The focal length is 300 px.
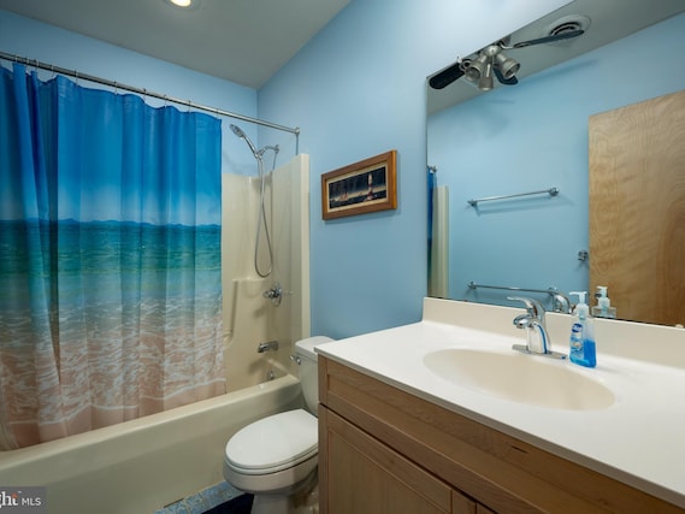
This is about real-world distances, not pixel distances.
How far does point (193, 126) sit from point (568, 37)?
69.8 inches

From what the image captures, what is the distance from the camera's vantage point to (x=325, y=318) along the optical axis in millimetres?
1776

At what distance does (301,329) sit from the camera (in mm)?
1882

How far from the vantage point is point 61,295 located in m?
1.38

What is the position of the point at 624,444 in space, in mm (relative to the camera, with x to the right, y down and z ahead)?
(436, 290, 454)

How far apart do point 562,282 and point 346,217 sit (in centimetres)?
100

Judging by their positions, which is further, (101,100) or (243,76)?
(243,76)

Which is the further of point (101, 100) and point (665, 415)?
point (101, 100)

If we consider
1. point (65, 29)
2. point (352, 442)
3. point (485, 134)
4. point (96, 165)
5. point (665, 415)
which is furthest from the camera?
point (65, 29)

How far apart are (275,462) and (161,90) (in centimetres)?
233

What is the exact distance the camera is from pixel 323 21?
1.69 metres

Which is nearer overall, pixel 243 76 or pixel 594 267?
pixel 594 267

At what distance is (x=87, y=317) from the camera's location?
1.45 meters

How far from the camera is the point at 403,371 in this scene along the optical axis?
0.76 meters

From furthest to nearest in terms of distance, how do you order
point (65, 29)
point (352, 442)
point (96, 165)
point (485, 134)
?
1. point (65, 29)
2. point (96, 165)
3. point (485, 134)
4. point (352, 442)

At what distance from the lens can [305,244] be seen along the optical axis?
1883 mm

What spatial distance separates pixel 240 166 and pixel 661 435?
2.50 meters

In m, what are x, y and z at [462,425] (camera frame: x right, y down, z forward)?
(0.24, 0.34, 0.59)

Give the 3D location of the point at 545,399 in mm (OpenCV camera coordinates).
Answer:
(559, 390, 810)

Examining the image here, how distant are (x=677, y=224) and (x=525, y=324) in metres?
0.44

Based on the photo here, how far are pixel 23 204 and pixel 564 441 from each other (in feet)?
6.56

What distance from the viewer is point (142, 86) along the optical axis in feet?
6.59

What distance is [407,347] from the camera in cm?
95
